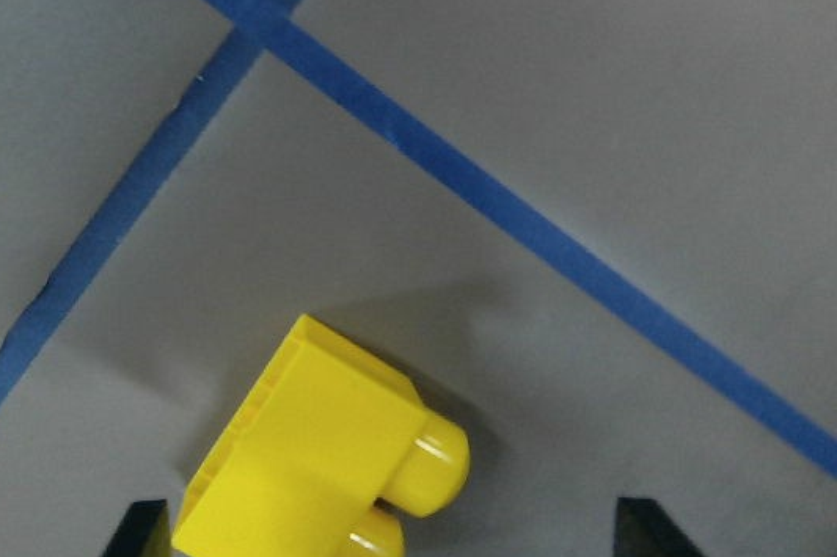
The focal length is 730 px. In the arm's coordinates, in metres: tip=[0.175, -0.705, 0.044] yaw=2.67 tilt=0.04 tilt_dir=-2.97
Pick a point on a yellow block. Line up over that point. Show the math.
Yellow block: pixel (332, 433)
Spot straight below the gripper: (386, 473)
Offset right in the image: about -0.013 m
Offset up in the image: about 0.010 m
Image right, in the arm's axes = (cos(yaw), sin(yaw)) = (cos(2.67), sin(2.67)) = (-0.891, 0.454)
Image up, in the arm's axes = (-sin(yaw), cos(yaw)) = (-0.454, -0.891)
Move = offset right * image right + offset up * image up = -0.013 * (-0.891, 0.454) + 0.010 * (-0.454, -0.891) = (0.007, -0.015) m
New position = tip + move = (0.175, -0.705) + (0.007, -0.015) = (0.182, -0.720) m
Length of the move = sqrt(0.007^2 + (-0.015)^2) = 0.017 m
Lined up before moving (within 0.02 m)? 0.017 < 0.02, so yes
